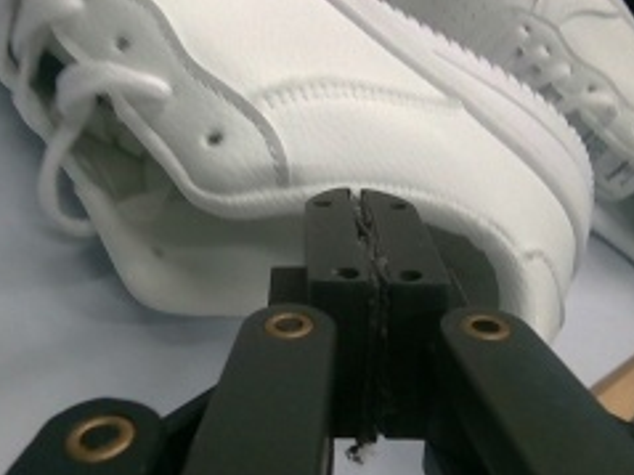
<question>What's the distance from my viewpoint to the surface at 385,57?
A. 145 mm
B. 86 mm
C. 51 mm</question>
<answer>A</answer>
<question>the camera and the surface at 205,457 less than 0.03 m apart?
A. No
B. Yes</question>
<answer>A</answer>
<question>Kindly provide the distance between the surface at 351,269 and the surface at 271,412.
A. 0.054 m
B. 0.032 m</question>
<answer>B</answer>
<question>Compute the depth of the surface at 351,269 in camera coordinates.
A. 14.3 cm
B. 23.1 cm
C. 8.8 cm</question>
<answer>C</answer>
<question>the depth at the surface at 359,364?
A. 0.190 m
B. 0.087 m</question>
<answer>B</answer>
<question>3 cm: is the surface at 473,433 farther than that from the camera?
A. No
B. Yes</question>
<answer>B</answer>
